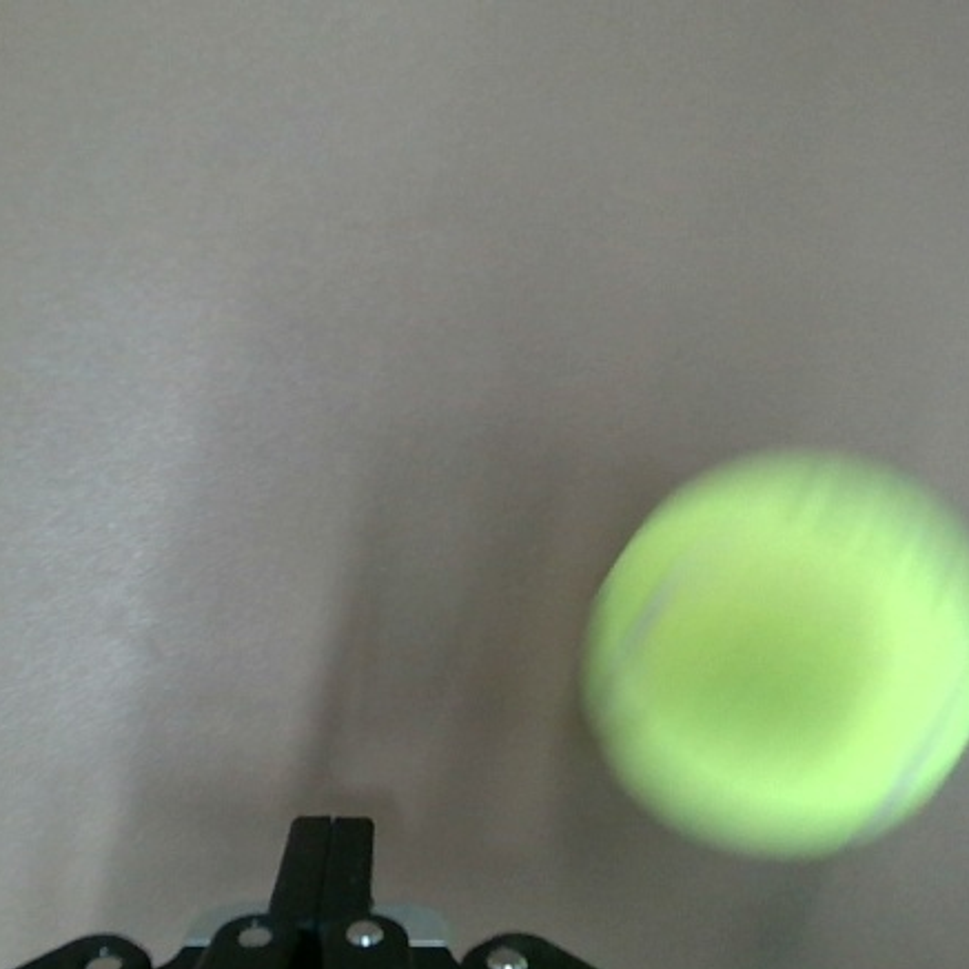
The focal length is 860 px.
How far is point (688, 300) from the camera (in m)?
0.181
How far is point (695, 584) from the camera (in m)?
0.156
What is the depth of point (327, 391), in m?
0.173
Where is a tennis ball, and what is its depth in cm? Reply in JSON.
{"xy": [792, 655], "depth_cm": 15.2}
